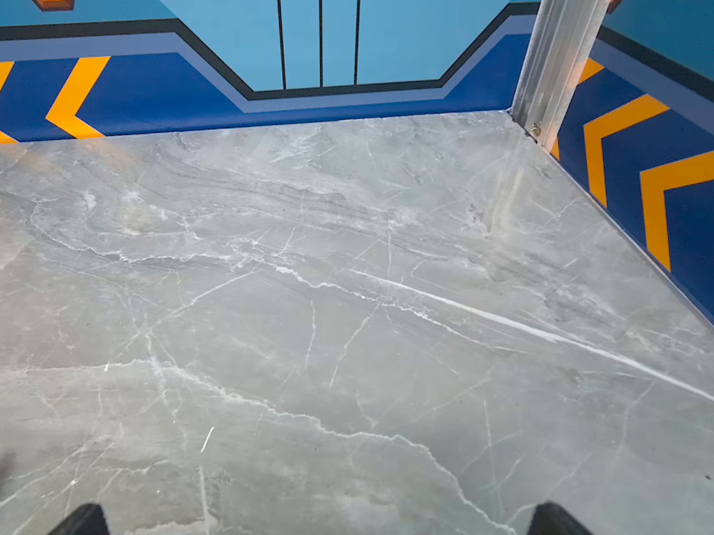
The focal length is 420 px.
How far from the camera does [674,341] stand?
0.777 ft

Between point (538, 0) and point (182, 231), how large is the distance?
1.251 feet

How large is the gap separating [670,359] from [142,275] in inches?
12.00

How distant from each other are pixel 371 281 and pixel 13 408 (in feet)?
0.650

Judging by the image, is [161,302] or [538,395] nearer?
[538,395]

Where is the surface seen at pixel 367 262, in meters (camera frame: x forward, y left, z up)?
(0.272, -0.006, 0.002)

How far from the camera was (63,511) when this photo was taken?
0.158 m

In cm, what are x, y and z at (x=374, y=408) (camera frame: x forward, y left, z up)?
(19.9, -0.8, -6.4)

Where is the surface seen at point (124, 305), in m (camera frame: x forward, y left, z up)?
(0.237, 0.139, -0.021)

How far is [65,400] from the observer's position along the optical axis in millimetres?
193

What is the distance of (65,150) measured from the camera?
0.357m

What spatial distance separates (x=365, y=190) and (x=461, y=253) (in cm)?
9.2

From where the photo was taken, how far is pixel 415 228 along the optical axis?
29.9 centimetres

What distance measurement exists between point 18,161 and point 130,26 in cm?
14.6

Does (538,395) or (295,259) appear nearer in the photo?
(538,395)

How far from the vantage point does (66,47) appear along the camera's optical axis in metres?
0.358

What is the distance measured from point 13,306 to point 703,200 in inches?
18.11

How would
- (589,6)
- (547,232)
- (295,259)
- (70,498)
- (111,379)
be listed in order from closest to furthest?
(70,498), (111,379), (295,259), (547,232), (589,6)

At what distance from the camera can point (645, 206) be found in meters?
0.360

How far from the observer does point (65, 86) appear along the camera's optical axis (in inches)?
14.82

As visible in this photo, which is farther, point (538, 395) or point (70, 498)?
point (538, 395)

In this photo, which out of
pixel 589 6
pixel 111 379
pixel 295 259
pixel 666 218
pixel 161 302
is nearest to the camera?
pixel 111 379

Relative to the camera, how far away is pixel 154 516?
0.159 m
